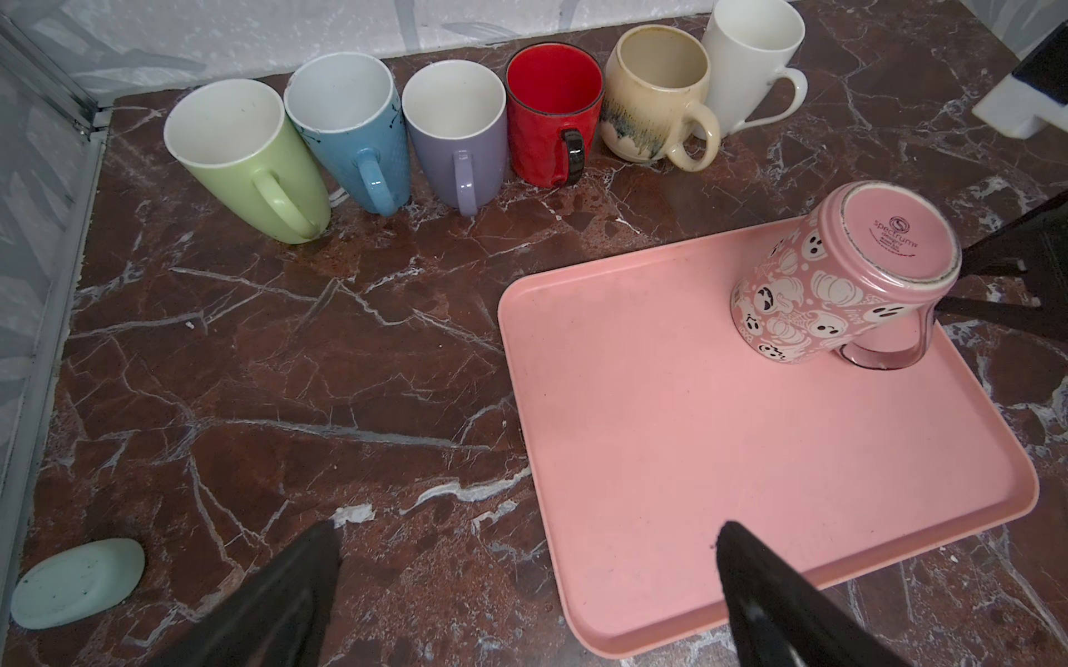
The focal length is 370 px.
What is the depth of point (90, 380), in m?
0.30
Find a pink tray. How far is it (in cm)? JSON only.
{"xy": [862, 466], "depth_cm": 29.6}
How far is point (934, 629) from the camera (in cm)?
26.1
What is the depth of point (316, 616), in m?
0.09
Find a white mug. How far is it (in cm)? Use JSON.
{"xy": [754, 33], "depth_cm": 36.5}
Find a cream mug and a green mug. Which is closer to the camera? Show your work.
Cream mug: pixel (658, 68), depth: about 37.3 cm
Green mug: pixel (231, 137), depth: about 30.5 cm
Depths: 30.5 < 37.3
Answer: green mug
